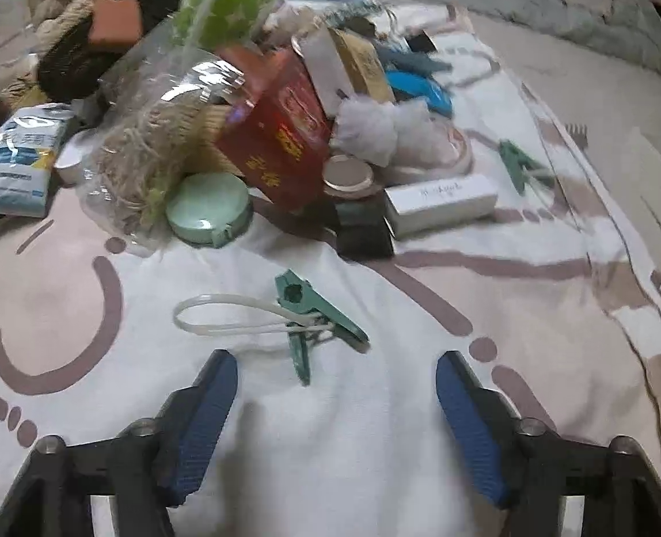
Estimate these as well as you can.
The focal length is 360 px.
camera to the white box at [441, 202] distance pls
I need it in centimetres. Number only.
17.9
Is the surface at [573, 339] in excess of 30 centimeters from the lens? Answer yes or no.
no
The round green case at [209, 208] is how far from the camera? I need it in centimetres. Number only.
18.6
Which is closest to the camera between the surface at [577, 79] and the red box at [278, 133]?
red box at [278, 133]
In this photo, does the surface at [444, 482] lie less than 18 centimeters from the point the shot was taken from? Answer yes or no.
yes
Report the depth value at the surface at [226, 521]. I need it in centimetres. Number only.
9.9
